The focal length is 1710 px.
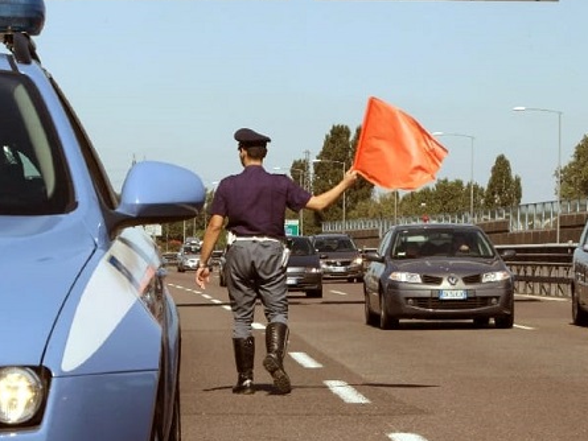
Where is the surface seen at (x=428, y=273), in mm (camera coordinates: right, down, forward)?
(1762, 700, 22448)

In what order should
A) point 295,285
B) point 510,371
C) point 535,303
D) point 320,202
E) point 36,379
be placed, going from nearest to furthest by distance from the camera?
point 36,379, point 320,202, point 510,371, point 535,303, point 295,285

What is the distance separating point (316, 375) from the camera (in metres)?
14.1

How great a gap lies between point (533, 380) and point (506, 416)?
9.29ft

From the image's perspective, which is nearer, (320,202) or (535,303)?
(320,202)

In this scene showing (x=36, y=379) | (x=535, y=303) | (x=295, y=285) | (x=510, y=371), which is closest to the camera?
(x=36, y=379)

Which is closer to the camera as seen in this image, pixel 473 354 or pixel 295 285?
pixel 473 354

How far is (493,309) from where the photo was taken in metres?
22.2

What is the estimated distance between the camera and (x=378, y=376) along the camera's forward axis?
45.7 feet

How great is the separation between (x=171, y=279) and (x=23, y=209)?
62123mm

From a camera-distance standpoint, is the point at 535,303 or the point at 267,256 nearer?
the point at 267,256

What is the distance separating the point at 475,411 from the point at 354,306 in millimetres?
21448

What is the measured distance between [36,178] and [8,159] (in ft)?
0.34

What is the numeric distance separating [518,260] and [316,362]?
26.7 metres

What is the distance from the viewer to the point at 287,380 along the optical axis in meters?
12.4

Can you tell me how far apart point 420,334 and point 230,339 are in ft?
9.31

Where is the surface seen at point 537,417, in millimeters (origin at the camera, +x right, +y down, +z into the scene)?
(1495, 1215, 10586)

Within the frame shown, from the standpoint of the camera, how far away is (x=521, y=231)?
73.6 m

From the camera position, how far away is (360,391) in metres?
12.5

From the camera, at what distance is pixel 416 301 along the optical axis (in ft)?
73.1

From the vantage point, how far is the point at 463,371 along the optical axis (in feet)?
47.6

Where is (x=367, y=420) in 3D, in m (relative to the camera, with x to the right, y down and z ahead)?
(0.45, 1.21, 10.40)

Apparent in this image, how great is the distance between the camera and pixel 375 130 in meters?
10.7
